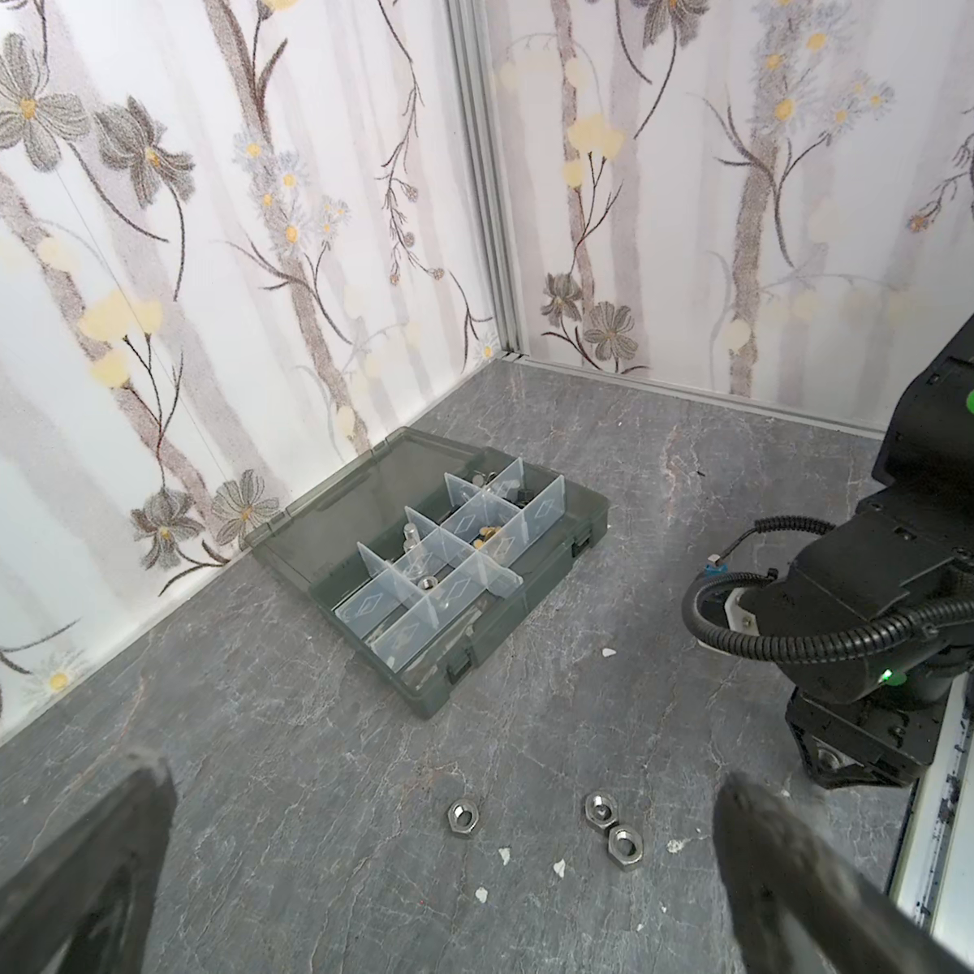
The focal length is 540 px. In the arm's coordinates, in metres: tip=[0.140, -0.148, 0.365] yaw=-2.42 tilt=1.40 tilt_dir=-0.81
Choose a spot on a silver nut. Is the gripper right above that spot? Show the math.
Silver nut: pixel (626, 846)
Where the gripper would land: below the image
Error right in the image ≈ 0.064 m
Error up in the image ≈ 0.122 m
Image right, in the arm's axes = (cos(yaw), sin(yaw)) = (cos(-2.42), sin(-2.42)) = (-0.751, -0.661)
Image up, in the arm's axes = (-sin(yaw), cos(yaw)) = (0.661, -0.751)
Move = error right · image right + error up · image up = 0.064 · (-0.751, -0.661) + 0.122 · (0.661, -0.751) = (0.033, -0.134) m
New position = tip + move = (0.140, -0.148) + (0.033, -0.134) = (0.173, -0.282) m
Distance to move = √(0.033² + (-0.134)²) = 0.138 m
Lined up (within 0.02 m)? 0.138 ≥ 0.02, so no
